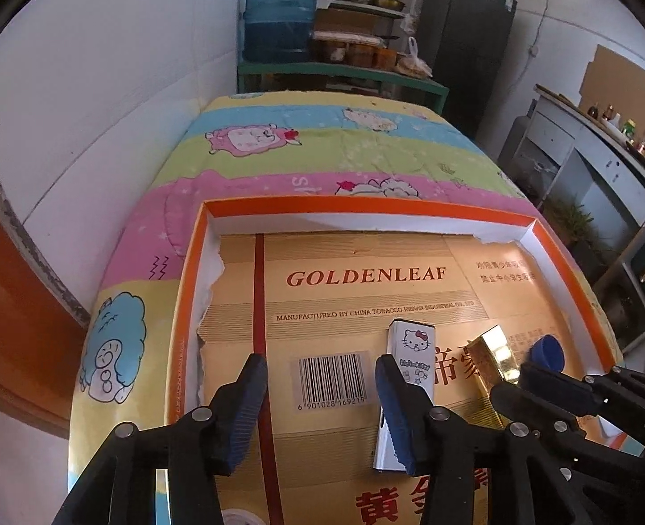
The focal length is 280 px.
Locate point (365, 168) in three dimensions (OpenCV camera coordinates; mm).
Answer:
(46, -101, 282)

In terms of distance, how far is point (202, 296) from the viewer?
14.7 cm

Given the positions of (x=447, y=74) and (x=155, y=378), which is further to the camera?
(x=447, y=74)

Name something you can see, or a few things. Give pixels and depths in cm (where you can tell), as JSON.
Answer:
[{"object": "shallow orange-rimmed tray", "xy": [364, 202], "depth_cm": 18.7}, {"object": "blue bottle cap", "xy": [549, 351], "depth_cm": 14.0}, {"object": "striped cartoon blanket", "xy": [328, 153], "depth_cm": 29.8}, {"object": "shiny gold box", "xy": [496, 354], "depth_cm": 12.6}, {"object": "white Hello Kitty box", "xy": [411, 345], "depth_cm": 13.0}, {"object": "orange door", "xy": [11, 318]}]

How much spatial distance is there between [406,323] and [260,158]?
0.751 ft

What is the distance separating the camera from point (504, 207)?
0.282 m

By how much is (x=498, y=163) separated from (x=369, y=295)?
1.942 m

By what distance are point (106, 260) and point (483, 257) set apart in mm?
324

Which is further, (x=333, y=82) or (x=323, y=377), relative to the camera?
(x=333, y=82)

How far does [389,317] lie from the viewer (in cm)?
15.6

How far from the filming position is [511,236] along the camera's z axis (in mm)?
225

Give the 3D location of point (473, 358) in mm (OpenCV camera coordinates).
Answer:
(91, 55, 140)

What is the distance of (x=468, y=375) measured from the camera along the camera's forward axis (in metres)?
0.135

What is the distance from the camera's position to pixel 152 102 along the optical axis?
0.243 metres

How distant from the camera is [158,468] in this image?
5.6 cm

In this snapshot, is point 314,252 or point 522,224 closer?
point 314,252

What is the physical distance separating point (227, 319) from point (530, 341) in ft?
0.676

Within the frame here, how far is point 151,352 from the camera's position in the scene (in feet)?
0.421
